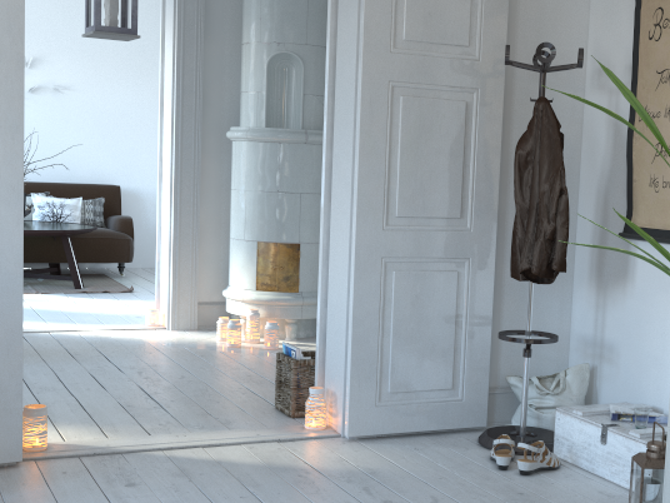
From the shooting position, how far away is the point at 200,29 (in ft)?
24.0

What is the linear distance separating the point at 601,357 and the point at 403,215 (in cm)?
112

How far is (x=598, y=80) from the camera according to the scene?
489 centimetres

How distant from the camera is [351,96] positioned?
181 inches

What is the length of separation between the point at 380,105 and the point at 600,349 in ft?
4.81

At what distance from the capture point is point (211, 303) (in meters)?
7.56

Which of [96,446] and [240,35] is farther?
[240,35]

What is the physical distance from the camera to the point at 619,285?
186 inches

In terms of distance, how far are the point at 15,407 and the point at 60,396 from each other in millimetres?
1275

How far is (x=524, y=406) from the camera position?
460 centimetres

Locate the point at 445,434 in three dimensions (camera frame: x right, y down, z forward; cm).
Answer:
(48, 79, 476)

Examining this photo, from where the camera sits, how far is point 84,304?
8.55m

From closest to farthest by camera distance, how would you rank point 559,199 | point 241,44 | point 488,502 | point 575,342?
1. point 488,502
2. point 559,199
3. point 575,342
4. point 241,44

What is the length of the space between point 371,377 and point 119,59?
24.0 ft

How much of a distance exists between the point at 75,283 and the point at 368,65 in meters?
5.58

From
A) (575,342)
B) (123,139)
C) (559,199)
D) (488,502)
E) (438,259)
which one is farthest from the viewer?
(123,139)

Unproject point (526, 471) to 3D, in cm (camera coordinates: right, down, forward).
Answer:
(73, 83, 414)

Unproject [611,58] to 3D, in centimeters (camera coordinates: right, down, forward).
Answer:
(121, -85, 479)

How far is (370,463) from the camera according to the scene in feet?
14.0

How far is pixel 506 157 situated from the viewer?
15.9 feet

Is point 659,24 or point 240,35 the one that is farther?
point 240,35

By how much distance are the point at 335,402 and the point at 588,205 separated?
144 cm

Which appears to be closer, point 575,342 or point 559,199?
point 559,199
